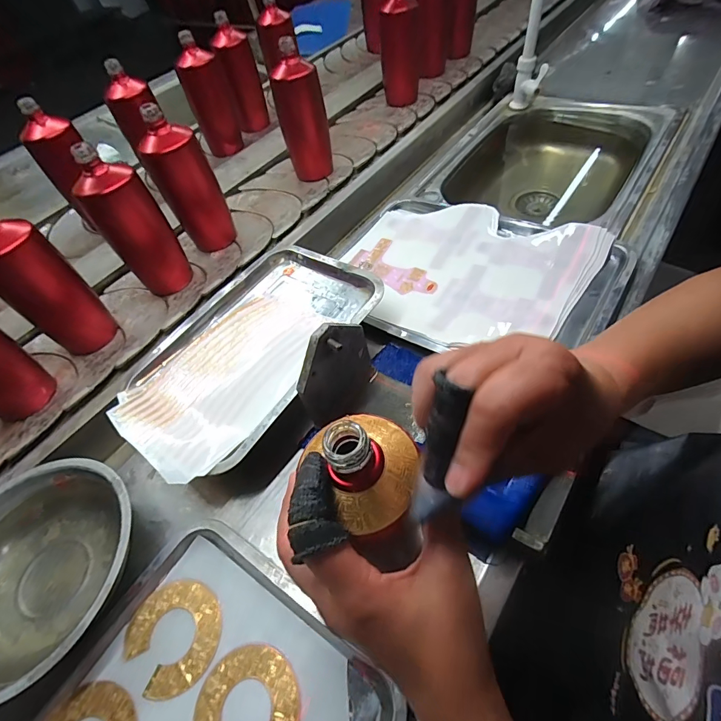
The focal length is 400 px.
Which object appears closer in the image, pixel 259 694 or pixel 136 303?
pixel 259 694

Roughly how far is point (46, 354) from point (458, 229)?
63.6 cm

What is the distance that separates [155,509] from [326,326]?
278mm

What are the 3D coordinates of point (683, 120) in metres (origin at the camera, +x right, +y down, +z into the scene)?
(0.587, -0.436, 0.727)

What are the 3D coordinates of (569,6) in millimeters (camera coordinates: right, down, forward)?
(584, -991, 1119)

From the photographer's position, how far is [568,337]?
461 mm

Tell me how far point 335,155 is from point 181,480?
694mm

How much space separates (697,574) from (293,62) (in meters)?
0.79

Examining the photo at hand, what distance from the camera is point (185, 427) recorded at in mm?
428

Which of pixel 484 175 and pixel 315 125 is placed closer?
pixel 315 125

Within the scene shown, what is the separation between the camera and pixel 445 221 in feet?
2.11

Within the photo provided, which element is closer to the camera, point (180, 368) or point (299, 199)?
point (180, 368)

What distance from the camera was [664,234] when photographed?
55.4 cm

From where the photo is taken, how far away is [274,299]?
54.2cm

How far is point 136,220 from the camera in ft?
1.80

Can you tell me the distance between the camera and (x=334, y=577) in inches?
8.00

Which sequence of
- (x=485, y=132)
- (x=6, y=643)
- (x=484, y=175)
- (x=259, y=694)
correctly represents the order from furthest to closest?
(x=484, y=175), (x=485, y=132), (x=6, y=643), (x=259, y=694)

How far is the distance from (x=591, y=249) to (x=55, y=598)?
725mm

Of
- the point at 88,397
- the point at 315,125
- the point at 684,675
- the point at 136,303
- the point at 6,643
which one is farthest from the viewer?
the point at 315,125

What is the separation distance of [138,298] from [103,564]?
0.39 meters

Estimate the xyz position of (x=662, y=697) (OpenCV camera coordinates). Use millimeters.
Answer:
(172, 192, 228)

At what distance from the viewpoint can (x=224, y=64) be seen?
0.83 meters

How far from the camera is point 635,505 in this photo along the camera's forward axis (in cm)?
37.5
